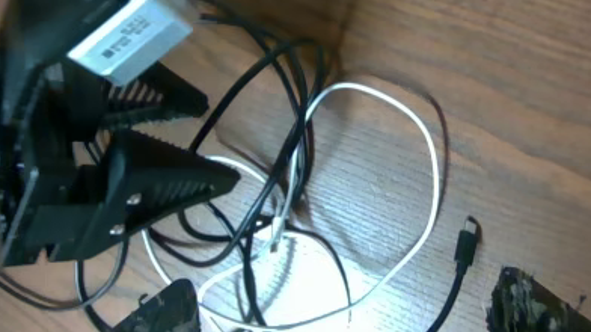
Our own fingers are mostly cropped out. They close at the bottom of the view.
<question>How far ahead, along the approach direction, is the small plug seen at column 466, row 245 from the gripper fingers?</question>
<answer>18.2 cm along the approach axis.</answer>
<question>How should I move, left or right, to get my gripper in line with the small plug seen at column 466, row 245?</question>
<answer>From what I can see, right.</answer>
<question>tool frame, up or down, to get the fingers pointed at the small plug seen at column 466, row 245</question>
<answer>Shift down.</answer>
